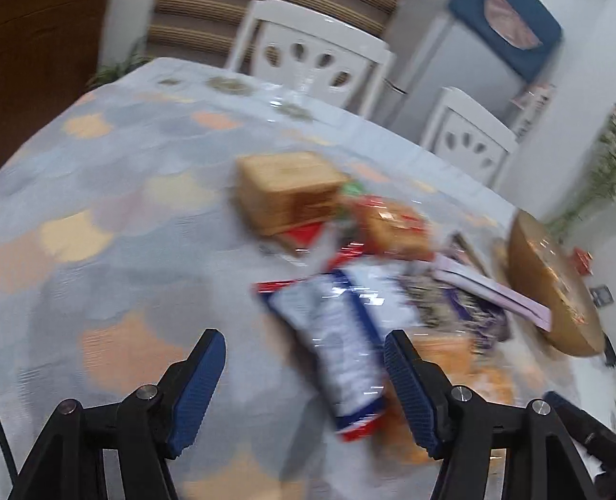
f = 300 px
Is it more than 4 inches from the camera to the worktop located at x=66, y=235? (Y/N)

Y

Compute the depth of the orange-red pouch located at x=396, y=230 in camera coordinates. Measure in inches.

8.3 inches

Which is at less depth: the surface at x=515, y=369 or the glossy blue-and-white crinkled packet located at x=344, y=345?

the glossy blue-and-white crinkled packet located at x=344, y=345

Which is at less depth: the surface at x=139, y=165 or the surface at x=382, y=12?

the surface at x=139, y=165

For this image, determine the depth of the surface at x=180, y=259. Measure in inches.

6.7 inches

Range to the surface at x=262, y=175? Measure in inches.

7.5 inches

